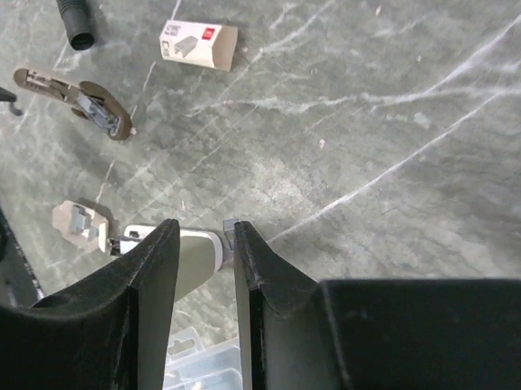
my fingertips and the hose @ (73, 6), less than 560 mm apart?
yes
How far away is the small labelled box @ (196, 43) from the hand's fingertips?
157 mm
